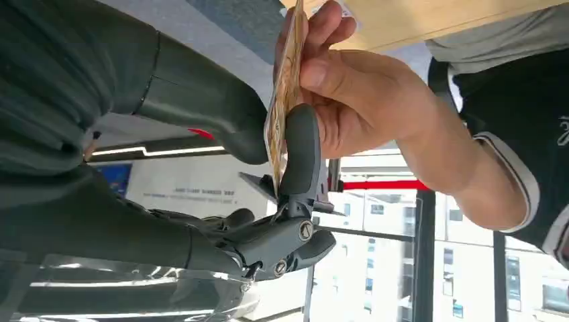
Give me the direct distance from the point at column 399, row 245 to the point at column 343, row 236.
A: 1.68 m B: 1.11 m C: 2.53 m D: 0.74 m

D: 0.74 m

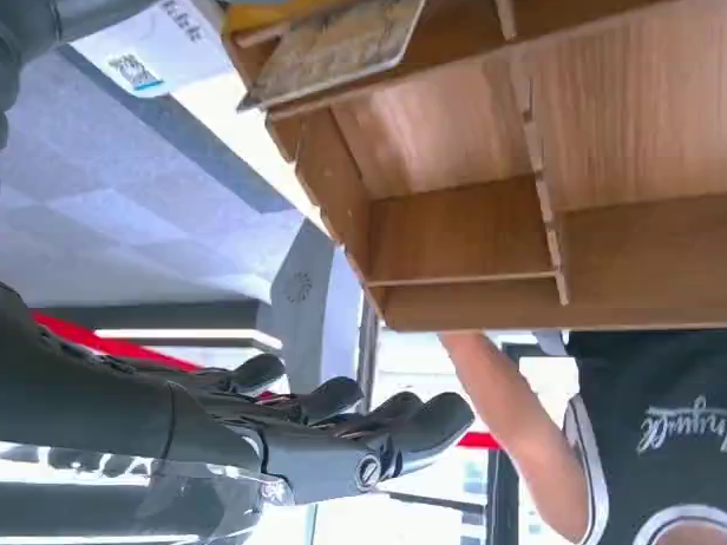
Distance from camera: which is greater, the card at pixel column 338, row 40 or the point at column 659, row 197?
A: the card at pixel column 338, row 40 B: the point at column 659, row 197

B: the point at column 659, row 197

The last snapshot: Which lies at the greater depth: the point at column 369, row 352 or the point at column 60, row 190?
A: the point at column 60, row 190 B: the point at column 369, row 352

A: the point at column 60, row 190

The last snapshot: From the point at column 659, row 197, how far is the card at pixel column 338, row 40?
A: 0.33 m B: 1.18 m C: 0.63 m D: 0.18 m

D: 0.18 m

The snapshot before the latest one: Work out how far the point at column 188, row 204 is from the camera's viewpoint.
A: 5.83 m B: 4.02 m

B: 4.02 m

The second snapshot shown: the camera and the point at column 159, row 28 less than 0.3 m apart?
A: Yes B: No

A: Yes

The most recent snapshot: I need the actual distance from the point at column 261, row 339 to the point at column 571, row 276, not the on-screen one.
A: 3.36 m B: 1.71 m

A: 3.36 m

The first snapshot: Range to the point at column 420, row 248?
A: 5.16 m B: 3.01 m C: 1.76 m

B: 3.01 m

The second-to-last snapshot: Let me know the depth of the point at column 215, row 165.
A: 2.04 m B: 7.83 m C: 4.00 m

C: 4.00 m

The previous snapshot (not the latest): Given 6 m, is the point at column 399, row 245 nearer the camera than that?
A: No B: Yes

B: Yes

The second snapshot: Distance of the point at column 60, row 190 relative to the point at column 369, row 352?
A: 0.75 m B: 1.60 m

B: 1.60 m

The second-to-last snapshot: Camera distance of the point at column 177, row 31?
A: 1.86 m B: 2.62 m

A: 1.86 m

